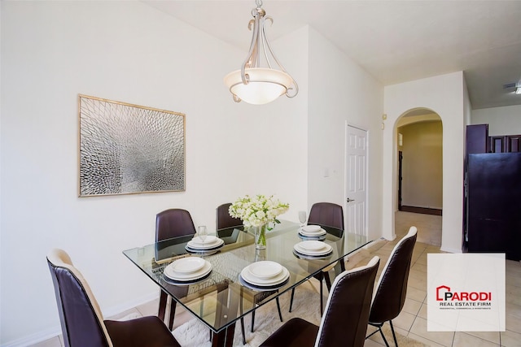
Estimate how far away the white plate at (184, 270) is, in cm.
127.3
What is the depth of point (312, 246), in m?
1.690
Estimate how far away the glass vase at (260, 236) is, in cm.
170.9
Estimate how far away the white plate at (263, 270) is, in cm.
130.8
